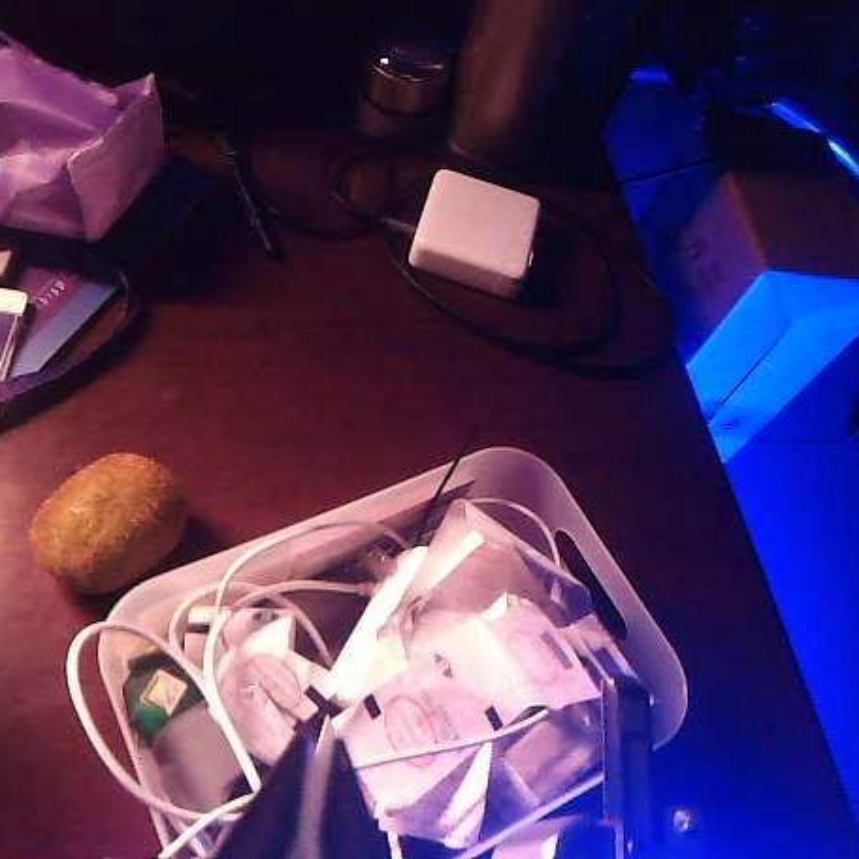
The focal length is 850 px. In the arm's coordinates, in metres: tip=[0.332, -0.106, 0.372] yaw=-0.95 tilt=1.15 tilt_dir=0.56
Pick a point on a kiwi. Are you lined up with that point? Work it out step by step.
Kiwi: at (110, 522)
Where the gripper would land if lowered vertically: below the image
Error right in the image ≈ -0.089 m
Error up in the image ≈ 0.167 m
Image right, in the arm's axes = (cos(yaw), sin(yaw)) = (cos(-0.95), sin(-0.95)) = (0.582, -0.813)
Image up, in the arm's axes = (-sin(yaw), cos(yaw)) = (0.813, 0.582)
Move = error right * image right + error up * image up = -0.089 * (0.582, -0.813) + 0.167 * (0.813, 0.582) = (0.084, 0.170) m
New position = tip + move = (0.332, -0.106) + (0.084, 0.170) = (0.416, 0.064) m
Length of the move = sqrt(0.084^2 + 0.170^2) = 0.190 m
Lined up (within 0.02 m)? 0.190 >= 0.02, so no
